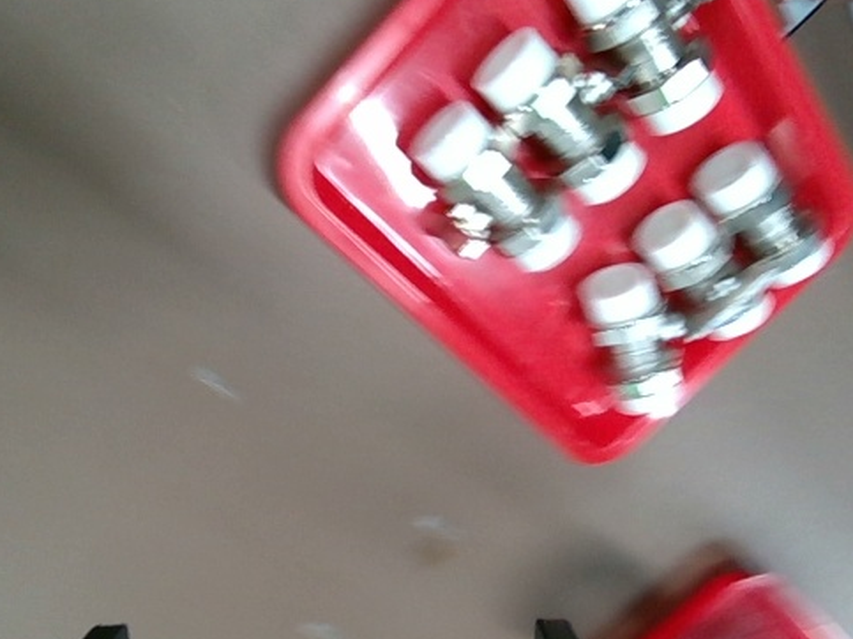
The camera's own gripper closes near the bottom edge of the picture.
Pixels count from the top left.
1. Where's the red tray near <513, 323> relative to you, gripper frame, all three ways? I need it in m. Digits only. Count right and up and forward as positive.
(0.100, 0.071, 0.310)
